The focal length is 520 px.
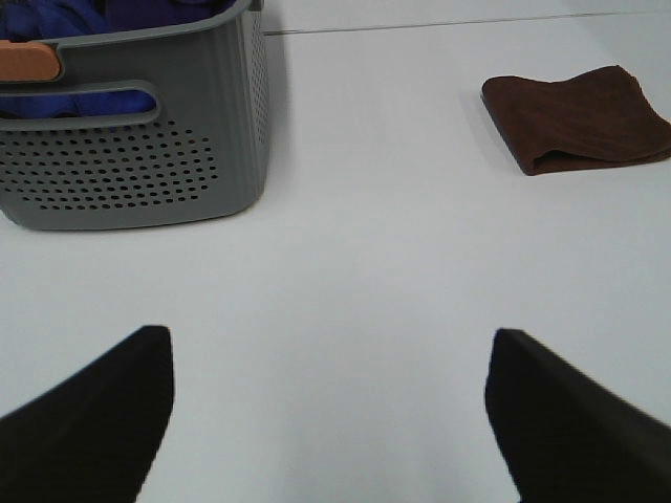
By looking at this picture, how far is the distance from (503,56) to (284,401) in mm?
509

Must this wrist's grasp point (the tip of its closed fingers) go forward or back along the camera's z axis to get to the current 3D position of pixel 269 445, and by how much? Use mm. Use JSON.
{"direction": "forward", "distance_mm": 228}

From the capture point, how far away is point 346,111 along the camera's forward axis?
584mm

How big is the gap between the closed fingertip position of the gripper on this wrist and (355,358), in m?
0.277

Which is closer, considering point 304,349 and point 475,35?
point 304,349

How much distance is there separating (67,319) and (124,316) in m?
0.043

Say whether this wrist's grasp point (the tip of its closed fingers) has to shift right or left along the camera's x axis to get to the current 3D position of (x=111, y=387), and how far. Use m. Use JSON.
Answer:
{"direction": "left", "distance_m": 0.038}

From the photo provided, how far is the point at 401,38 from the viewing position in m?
0.684

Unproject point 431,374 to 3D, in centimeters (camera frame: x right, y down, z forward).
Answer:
(7.2, 10.7, 38.1)

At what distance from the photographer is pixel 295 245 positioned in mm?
459

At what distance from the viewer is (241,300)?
422 millimetres

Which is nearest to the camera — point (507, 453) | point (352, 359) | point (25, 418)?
point (25, 418)

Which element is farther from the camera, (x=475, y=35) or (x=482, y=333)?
(x=475, y=35)

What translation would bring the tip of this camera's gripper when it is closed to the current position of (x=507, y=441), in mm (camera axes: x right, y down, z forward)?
(37, 13, -10)

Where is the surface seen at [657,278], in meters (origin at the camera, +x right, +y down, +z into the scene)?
(0.272, 0.042, 0.438)

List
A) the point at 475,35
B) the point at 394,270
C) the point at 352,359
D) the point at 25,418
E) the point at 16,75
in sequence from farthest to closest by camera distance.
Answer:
the point at 475,35 > the point at 394,270 > the point at 352,359 > the point at 16,75 > the point at 25,418

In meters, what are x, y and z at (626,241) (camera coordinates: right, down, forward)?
(0.260, 0.012, 0.463)

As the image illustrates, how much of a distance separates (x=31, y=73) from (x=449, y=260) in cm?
33.7

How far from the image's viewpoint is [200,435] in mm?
353

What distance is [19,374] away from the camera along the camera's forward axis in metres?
0.381

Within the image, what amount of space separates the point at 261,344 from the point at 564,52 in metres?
0.535

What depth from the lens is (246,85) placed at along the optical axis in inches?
15.42

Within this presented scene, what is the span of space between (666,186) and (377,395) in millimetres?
360

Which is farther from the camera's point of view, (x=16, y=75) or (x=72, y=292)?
(x=72, y=292)

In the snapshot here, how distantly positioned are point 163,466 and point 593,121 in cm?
51.5

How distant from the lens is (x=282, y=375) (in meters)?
0.380

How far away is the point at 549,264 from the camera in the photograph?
1.464 feet
